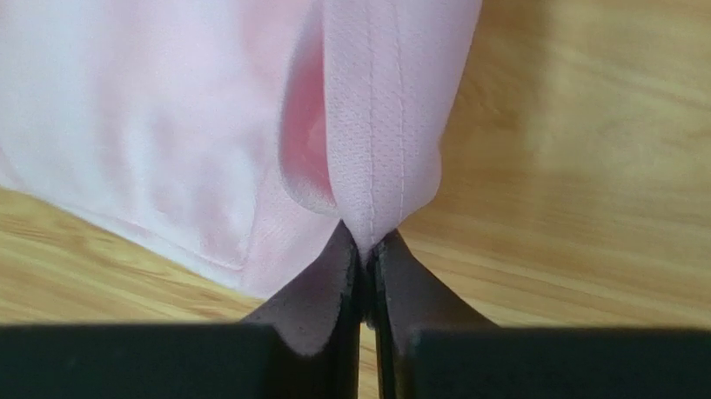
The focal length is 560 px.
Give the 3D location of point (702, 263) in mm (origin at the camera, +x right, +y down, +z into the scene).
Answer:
(122, 22, 194)

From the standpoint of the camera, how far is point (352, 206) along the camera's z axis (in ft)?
0.427

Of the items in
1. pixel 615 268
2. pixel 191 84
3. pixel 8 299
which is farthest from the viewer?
pixel 8 299

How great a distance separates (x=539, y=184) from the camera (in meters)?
0.205

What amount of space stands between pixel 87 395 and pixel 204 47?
21.8 cm

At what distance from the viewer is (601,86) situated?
0.190 m

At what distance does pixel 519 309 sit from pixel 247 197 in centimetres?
12.1

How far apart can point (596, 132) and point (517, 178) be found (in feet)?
0.106

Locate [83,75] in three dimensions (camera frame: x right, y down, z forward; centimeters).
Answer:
(-12.4, -5.7, 25.5)

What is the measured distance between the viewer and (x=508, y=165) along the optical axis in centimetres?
20.7

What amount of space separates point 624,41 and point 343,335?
16.1 centimetres

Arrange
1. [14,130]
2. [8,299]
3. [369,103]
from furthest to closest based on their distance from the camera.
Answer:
[8,299]
[14,130]
[369,103]

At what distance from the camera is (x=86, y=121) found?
26.1cm

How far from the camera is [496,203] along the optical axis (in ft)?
0.694

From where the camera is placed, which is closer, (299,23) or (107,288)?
(299,23)

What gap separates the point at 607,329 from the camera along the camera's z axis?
3.4cm

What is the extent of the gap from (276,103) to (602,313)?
149 millimetres

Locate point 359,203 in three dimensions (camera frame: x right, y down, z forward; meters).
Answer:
(0.001, 0.001, 0.130)

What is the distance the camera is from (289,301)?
0.089 metres

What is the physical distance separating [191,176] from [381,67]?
135 mm

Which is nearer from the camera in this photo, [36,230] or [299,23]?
[299,23]

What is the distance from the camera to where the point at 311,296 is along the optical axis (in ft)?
0.296
